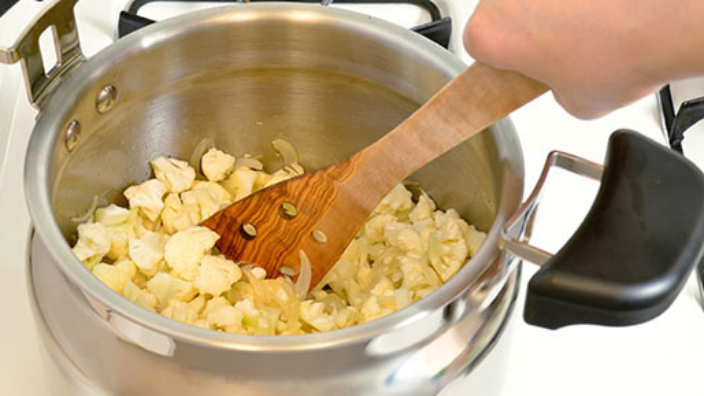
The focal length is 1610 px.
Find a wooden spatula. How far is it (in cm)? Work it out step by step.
Position in the image: (363, 177)
Endpoints: (234, 259), (522, 76)
Apparent size = √((522 - 234)² + (259 - 76)²) = 341 px
Actual size ≈ 16.0 cm
Depth = focal length × actual size / apparent size = 1610 × 16.0 / 341 = 75.5 cm
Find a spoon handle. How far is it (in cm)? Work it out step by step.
Position in the image: (443, 125)
Endpoints: (349, 182), (521, 74)
Apparent size = √((521 - 349)² + (182 - 74)²) = 203 px
Actual size ≈ 8.7 cm
Depth = focal length × actual size / apparent size = 1610 × 8.7 / 203 = 69.0 cm
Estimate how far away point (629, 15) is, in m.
0.62
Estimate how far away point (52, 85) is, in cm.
72.9
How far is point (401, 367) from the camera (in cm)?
66.1
